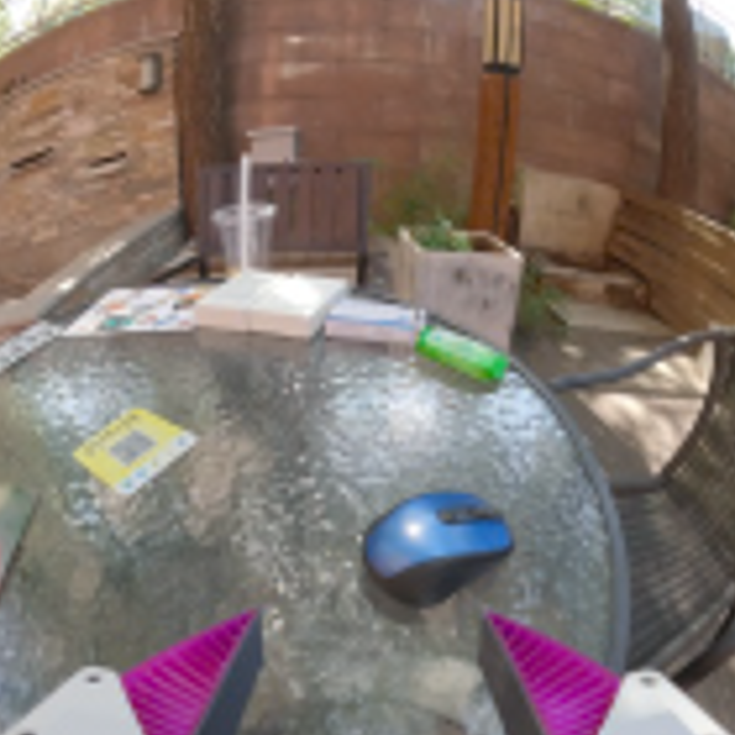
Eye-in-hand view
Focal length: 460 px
From where the picture was taken, point (559,322) is about 240 centimeters away.
The additional distance from the camera to point (595,574), beyond point (112,658), is 6 centimeters.
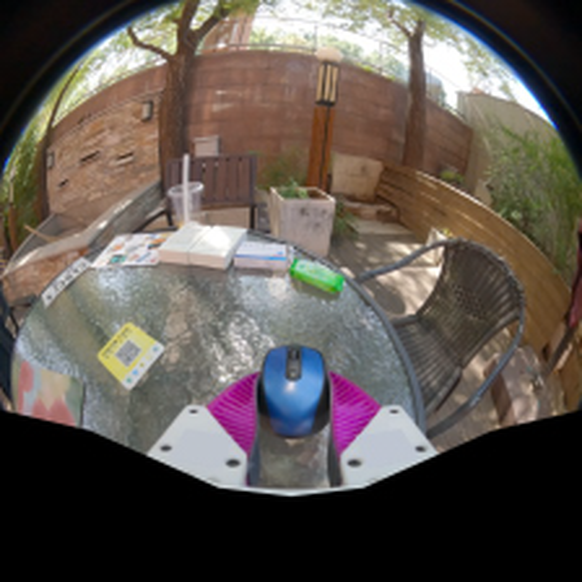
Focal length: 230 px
From where the picture was taken, point (214,120) is about 228 centimeters away.
The additional distance from the camera to point (385,141), beyond point (139,235), is 237 centimeters.
